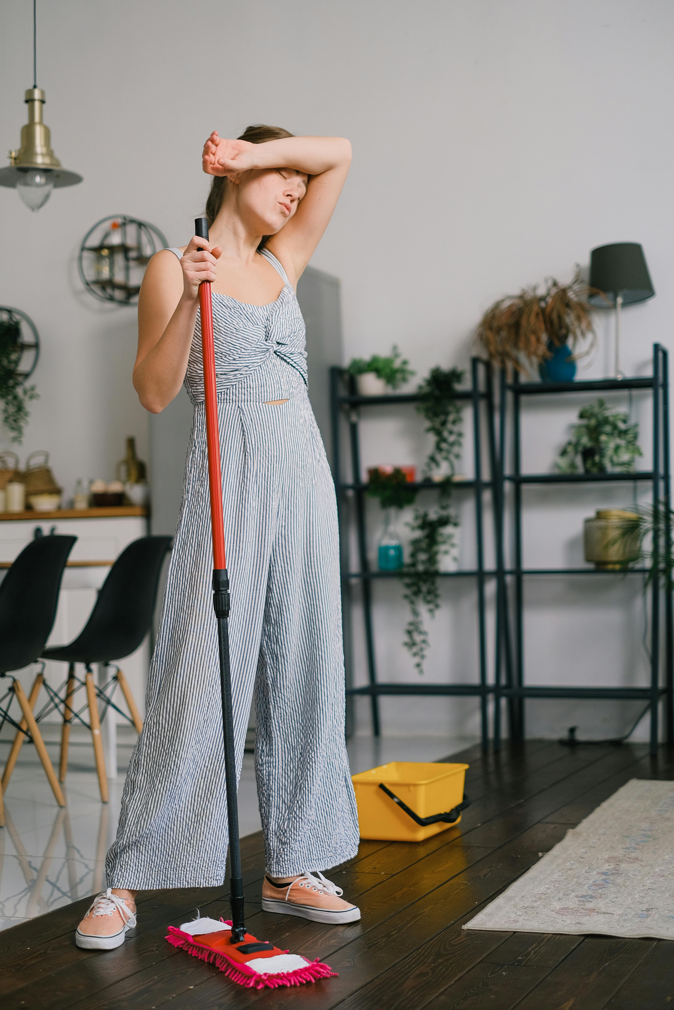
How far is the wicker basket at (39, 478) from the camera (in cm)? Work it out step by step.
Opposite edges: (43, 450), (43, 495)
Physical span ≈ 22.3 cm
Apparent span = 495 - 450 = 45 px
Focal length ≈ 1050 px
Depth = focal length · physical span / apparent span = 1050 · 22.3 / 45 = 520.3 cm
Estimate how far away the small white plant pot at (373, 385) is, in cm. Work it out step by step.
Opposite edges: (355, 384), (387, 384)
Physical span ≈ 14.0 cm
Apparent span = 387 - 355 = 32 px
Depth = focal length · physical span / apparent span = 1050 · 14.0 / 32 = 459.4 cm
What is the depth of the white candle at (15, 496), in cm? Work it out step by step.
Opposite edges: (15, 481), (15, 512)
Physical span ≈ 14.9 cm
Apparent span = 512 - 481 = 31 px
Depth = focal length · physical span / apparent span = 1050 · 14.9 / 31 = 504.7 cm
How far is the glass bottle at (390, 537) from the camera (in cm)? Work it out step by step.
Opposite edges: (390, 508), (390, 570)
Physical span ≈ 27.4 cm
Apparent span = 570 - 508 = 62 px
Depth = focal length · physical span / apparent span = 1050 · 27.4 / 62 = 464.0 cm
